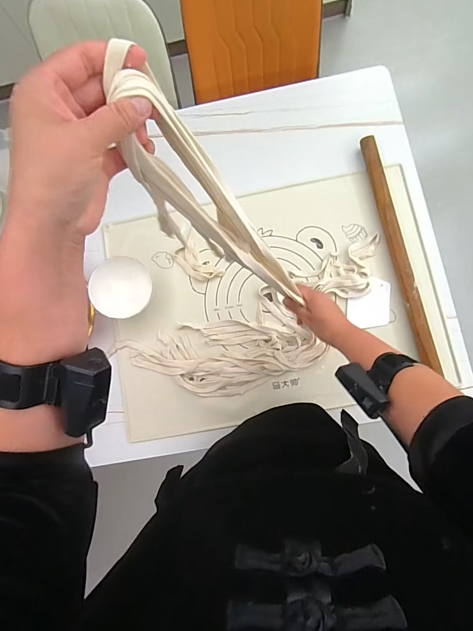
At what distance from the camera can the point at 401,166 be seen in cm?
72.8

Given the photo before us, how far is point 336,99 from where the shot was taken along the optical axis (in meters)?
0.781

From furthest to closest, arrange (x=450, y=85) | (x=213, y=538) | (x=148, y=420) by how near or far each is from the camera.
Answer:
1. (x=450, y=85)
2. (x=148, y=420)
3. (x=213, y=538)

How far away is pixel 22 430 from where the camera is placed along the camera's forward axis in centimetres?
26.0

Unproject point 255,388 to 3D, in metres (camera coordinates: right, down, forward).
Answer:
(0.040, 0.153, 0.688)

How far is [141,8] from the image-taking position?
0.760 metres

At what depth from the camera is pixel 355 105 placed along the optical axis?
76.9 centimetres

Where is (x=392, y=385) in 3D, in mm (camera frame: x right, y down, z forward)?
(191, 85, 402)

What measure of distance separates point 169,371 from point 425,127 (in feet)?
5.850

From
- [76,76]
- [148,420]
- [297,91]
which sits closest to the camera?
[76,76]

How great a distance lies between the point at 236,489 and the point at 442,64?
1.945m

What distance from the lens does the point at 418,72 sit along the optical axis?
5.026 ft

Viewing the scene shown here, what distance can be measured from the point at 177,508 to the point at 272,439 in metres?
0.205

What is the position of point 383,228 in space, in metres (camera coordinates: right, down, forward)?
(0.309, -0.183, 0.693)

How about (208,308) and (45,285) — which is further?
(208,308)

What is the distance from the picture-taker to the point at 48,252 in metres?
0.232

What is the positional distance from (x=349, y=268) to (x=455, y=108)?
1467 mm

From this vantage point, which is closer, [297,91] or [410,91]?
[297,91]

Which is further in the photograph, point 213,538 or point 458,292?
point 458,292

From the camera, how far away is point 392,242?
0.683 meters

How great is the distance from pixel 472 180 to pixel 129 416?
6.208ft

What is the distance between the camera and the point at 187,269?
73.1 centimetres

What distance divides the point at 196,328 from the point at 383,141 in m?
0.584
